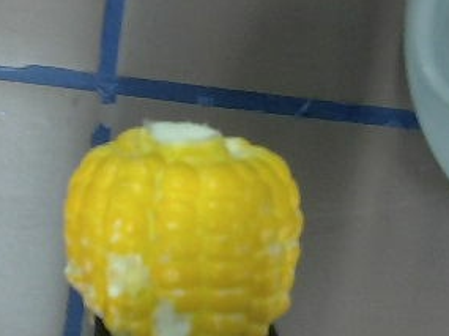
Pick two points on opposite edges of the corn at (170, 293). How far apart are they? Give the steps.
Real size: about 4.1 cm
Edge pixels: (81, 293), (289, 293)
Apparent size = 289 - 81 = 208 px
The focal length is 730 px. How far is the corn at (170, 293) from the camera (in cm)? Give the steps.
Distance from the camera = focal length * real size / apparent size = 730 * 4.1 / 208 = 14.4 cm
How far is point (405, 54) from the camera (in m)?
0.370
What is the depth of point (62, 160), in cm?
38.3
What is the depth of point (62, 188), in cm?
38.5
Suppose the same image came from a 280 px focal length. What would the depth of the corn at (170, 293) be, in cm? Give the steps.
Distance from the camera = focal length * real size / apparent size = 280 * 4.1 / 208 = 5.5 cm
